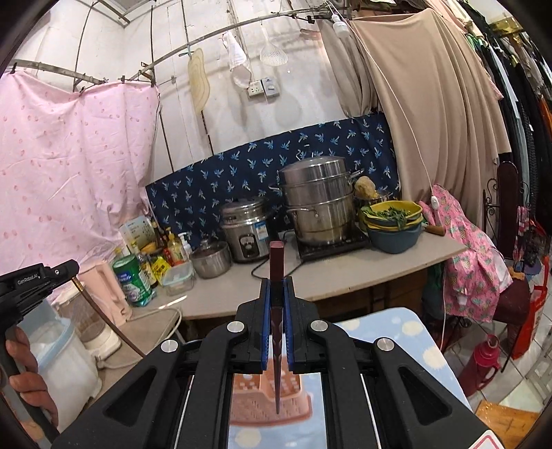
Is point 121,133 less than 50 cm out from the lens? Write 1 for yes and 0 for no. 0
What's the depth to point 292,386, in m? 0.267 m
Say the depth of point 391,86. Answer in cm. 77.4 cm
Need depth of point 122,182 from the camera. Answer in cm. 88.4 cm
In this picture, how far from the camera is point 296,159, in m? 1.052 m
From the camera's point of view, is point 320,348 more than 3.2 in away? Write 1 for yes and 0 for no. 0
